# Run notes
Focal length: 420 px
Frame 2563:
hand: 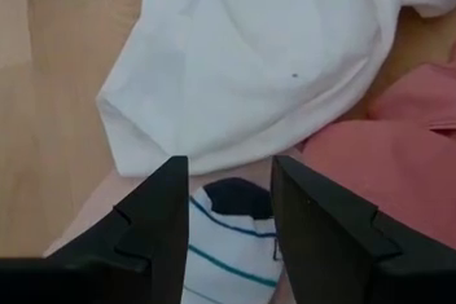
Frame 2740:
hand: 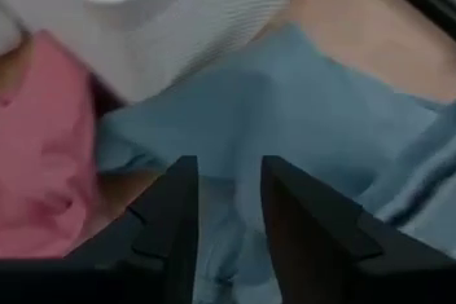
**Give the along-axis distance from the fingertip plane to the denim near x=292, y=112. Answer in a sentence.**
It's 0.129 m.

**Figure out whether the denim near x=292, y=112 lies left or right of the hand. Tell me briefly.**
The denim near x=292, y=112? right.

